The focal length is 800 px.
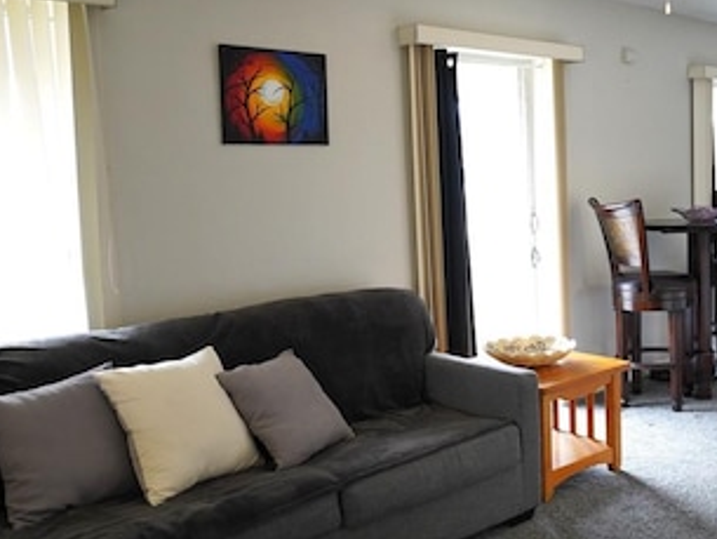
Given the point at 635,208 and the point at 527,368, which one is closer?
the point at 527,368

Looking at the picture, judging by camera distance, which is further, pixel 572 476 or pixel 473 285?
pixel 473 285

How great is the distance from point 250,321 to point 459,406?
0.88 m

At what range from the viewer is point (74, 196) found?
3037mm

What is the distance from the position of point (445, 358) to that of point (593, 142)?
201 centimetres

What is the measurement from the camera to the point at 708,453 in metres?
3.55

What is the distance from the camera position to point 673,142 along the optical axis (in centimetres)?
511

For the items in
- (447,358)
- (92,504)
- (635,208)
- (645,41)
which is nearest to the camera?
(92,504)

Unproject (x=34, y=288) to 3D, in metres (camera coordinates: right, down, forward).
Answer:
(-1.09, 0.07, 3.00)

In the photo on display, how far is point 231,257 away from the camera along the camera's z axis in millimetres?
3359

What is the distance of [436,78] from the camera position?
3.85m

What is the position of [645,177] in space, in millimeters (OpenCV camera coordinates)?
(1849, -595, 4959)

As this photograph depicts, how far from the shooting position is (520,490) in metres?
2.99

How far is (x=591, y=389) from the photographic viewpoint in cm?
329

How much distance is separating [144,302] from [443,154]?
60.5 inches

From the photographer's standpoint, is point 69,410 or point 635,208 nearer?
point 69,410

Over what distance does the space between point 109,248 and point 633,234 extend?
8.56 ft

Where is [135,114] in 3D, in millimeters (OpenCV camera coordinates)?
(-788, -563, 3127)

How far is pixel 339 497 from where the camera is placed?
2530 millimetres

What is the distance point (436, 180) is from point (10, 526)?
2.28 metres

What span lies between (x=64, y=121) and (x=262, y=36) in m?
0.85

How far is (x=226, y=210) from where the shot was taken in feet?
11.0

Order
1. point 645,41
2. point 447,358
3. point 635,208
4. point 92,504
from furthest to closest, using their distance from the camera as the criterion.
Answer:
point 645,41 → point 635,208 → point 447,358 → point 92,504
